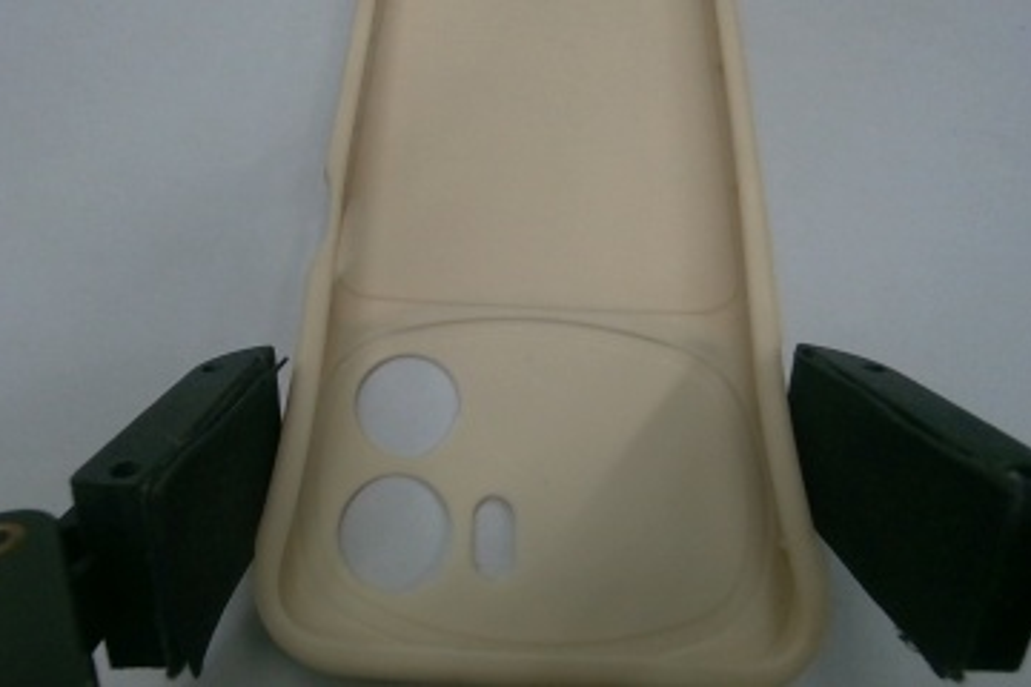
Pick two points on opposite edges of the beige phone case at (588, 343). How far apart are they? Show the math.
Physical size ≈ 7.4 cm
Endpoints: (302, 343), (780, 343)
Size in the image = 780 - 302 = 478 px
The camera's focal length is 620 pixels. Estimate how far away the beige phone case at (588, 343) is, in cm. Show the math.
Depth = focal length * physical size / size in the image = 620 * 7.4 / 478 = 9.6 cm
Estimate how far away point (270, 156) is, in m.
0.131
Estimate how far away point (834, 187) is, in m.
0.126
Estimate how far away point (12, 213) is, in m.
0.126
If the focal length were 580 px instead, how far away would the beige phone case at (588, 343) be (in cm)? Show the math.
Depth = focal length * physical size / size in the image = 580 * 7.4 / 478 = 9.0 cm
